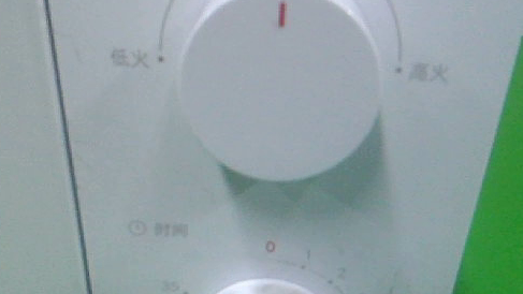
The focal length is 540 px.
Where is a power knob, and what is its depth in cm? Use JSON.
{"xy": [278, 73], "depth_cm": 9.2}
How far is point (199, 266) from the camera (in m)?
0.133
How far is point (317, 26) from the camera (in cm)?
8.9
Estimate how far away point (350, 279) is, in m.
0.136
